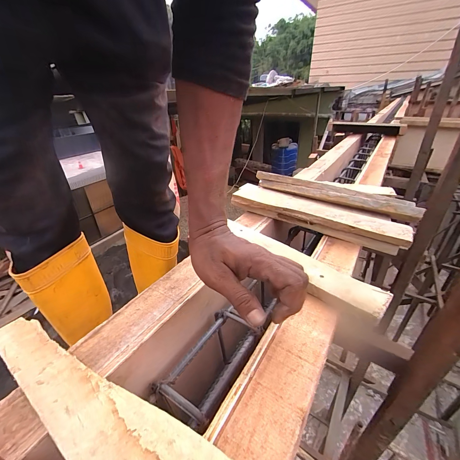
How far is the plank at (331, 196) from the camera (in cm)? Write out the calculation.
Endpoints: (256, 174), (423, 215)
Physical size ≈ 38.5 cm
Apparent size = sqrt((423 - 256)^2 + (215 - 174)^2) = 172 px
Focal length ≈ 240 px
Distance from the camera = focal length * physical size / apparent size = 240 * 38.5 / 172 = 53.7 cm
